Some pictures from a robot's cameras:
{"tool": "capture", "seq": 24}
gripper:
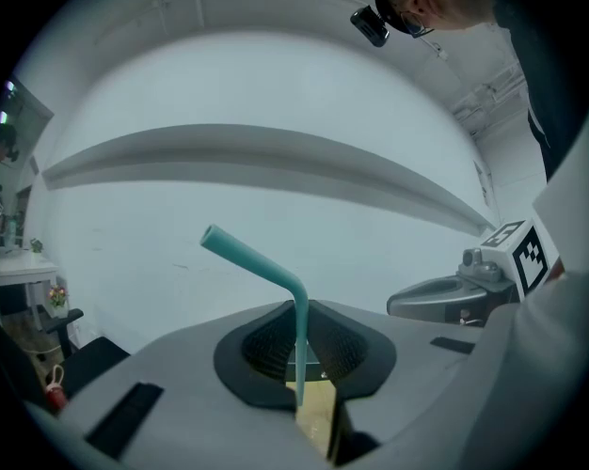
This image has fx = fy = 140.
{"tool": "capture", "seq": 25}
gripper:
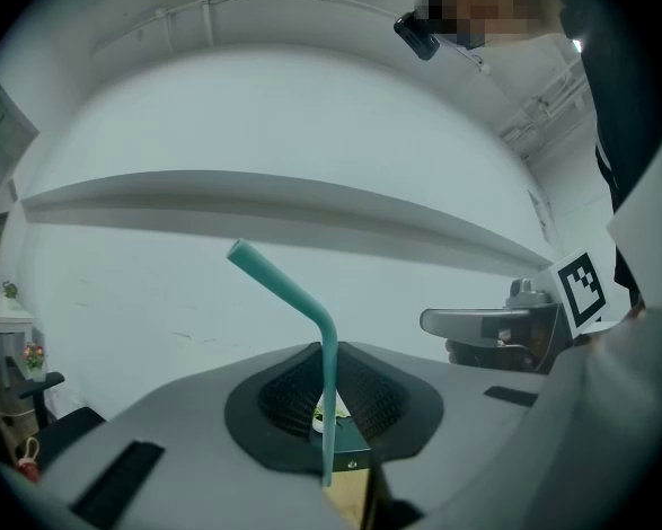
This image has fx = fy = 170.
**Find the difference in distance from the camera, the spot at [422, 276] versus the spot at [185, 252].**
191 mm.

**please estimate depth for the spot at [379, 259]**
635 mm.

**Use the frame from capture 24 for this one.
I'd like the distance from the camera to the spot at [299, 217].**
561 mm.

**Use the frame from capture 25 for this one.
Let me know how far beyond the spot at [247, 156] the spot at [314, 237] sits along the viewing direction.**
168 mm.

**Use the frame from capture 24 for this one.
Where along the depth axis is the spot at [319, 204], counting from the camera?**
581 mm.

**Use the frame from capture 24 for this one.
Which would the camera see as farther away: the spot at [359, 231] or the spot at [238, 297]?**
The spot at [359, 231].

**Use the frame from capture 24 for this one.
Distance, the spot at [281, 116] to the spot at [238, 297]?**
685 mm.

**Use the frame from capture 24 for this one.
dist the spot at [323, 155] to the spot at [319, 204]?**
208 mm.

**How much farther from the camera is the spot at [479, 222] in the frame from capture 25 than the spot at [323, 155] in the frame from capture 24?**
85 mm.

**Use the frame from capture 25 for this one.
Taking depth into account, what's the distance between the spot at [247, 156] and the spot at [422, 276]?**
774 mm.

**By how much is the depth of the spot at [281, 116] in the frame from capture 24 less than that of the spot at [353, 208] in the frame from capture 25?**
187 mm.

